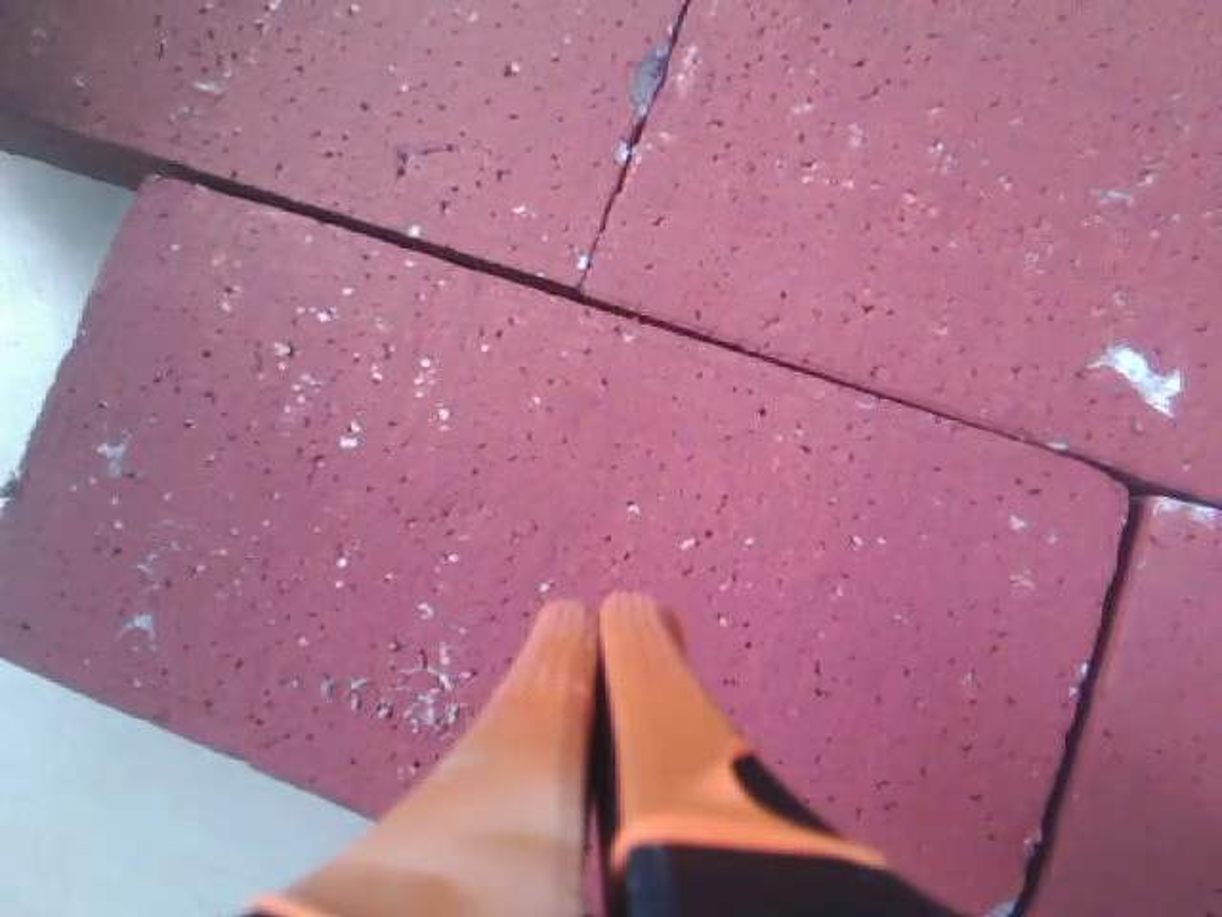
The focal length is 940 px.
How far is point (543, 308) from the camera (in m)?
0.212
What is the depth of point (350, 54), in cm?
23.0
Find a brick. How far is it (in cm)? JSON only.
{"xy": [329, 449], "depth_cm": 21.2}
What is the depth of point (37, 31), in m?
0.244
